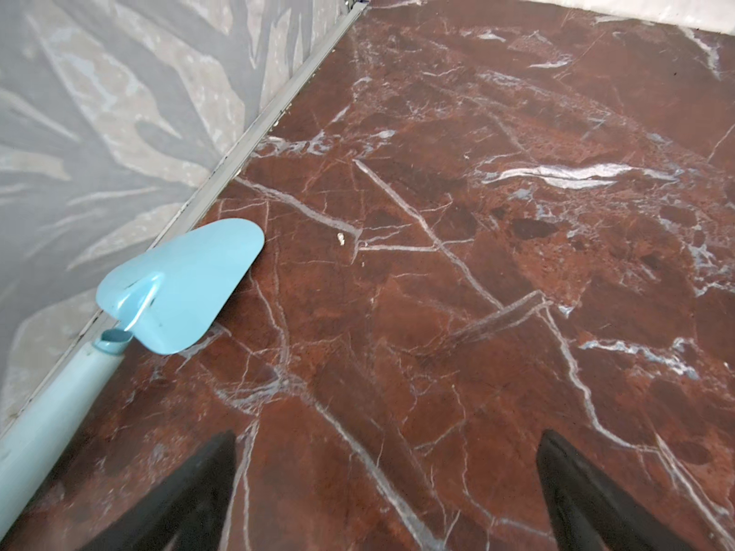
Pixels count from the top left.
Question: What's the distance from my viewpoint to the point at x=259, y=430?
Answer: about 16.2 centimeters

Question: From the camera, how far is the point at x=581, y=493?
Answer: about 7.0 centimeters

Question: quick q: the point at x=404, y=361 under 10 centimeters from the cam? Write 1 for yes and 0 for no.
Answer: 0

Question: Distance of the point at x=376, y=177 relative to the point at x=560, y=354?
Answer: about 15.4 centimeters

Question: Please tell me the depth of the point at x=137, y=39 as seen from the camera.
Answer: about 22.3 centimeters

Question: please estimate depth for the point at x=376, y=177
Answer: about 22.0 centimeters

